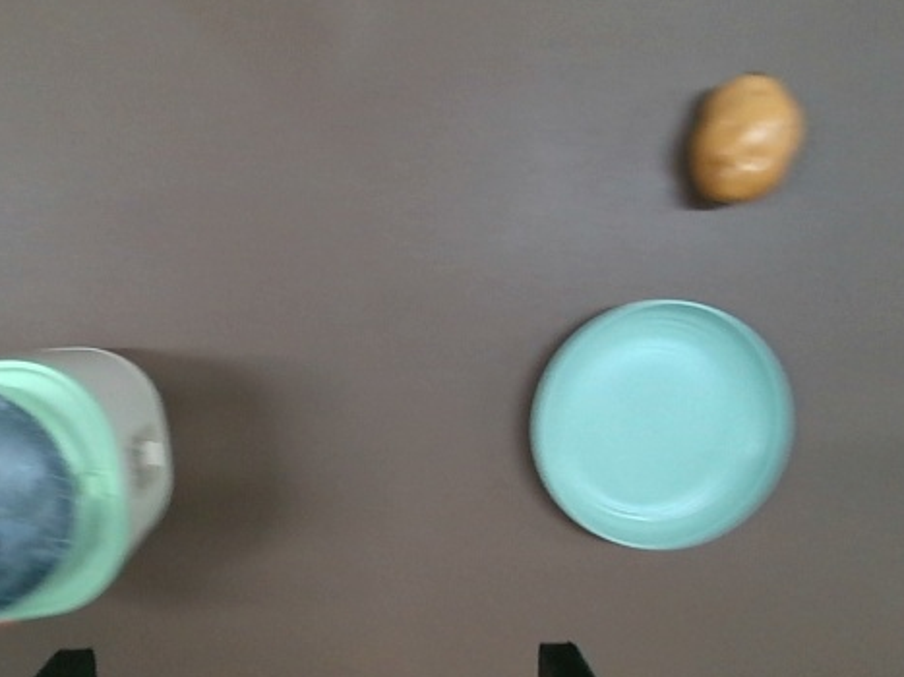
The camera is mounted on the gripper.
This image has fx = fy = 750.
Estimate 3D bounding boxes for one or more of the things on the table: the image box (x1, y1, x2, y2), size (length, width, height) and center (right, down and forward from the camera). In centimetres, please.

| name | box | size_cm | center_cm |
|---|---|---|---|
| brown potato | [689, 74, 805, 203] | [8.8, 6.9, 6.0] | [20.7, -14.2, 58.0] |
| turquoise plate | [530, 300, 794, 549] | [20.1, 19.4, 2.0] | [16.5, 7.0, 61.3] |

